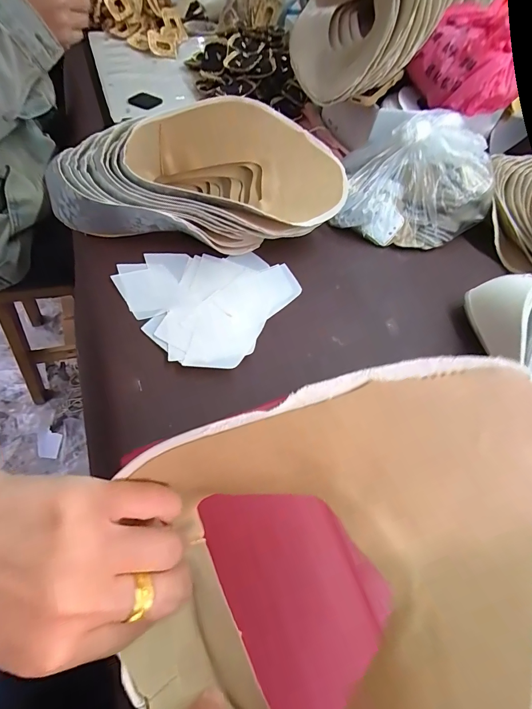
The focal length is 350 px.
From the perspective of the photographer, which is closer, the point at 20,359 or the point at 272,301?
the point at 272,301

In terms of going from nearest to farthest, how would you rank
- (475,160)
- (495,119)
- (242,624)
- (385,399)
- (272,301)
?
(385,399)
(242,624)
(272,301)
(475,160)
(495,119)

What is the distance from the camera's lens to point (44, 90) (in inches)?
21.81

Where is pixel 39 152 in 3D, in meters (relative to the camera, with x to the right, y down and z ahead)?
(-0.414, -0.368, 0.631)

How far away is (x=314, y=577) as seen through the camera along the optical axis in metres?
0.221

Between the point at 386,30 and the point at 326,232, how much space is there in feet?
0.711

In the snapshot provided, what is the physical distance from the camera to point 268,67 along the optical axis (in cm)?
56.0

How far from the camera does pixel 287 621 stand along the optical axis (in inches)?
8.24

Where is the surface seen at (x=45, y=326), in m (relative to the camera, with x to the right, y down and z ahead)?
(-0.780, -0.098, 1.222)

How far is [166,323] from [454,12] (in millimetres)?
593

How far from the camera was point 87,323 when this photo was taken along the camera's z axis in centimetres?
55.5

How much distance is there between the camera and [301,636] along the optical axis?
0.205 m

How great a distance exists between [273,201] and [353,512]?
0.365m

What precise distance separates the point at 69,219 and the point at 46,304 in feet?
3.359

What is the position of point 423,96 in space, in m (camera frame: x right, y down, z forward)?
(0.245, -0.402, 0.537)

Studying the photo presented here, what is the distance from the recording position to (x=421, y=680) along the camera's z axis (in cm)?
12.8

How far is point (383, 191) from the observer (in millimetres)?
441

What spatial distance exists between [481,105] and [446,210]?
19.3cm

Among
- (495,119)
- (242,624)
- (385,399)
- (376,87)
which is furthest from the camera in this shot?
(495,119)

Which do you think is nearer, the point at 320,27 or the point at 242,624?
the point at 242,624

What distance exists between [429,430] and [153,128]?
1.414 feet

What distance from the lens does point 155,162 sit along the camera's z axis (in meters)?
0.454

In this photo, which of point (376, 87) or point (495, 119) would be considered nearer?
point (376, 87)
